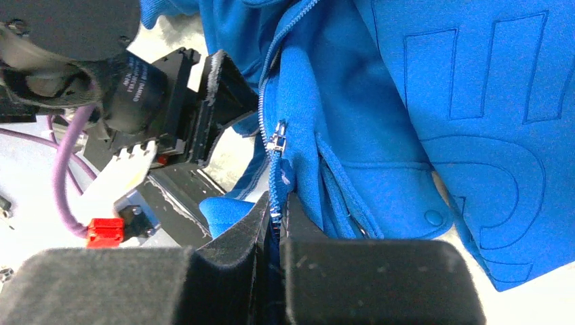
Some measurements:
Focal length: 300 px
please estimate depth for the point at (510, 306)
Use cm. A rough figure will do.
around 28 cm
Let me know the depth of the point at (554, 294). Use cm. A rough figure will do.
around 27 cm
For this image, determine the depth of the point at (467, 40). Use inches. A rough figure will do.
around 7 in
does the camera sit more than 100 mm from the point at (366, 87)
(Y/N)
Y
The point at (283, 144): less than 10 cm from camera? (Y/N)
N
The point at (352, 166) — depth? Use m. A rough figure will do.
around 0.24 m
